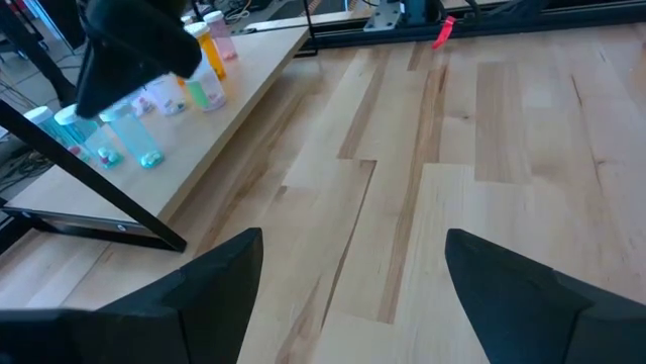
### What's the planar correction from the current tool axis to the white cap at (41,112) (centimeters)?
left by 28.5 cm, up by 1.4 cm

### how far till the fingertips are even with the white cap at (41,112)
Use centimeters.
about 21.9 cm

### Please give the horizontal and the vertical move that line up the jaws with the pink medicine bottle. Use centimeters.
left by 16.4 cm, up by 11.7 cm

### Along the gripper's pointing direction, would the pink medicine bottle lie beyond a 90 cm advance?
no

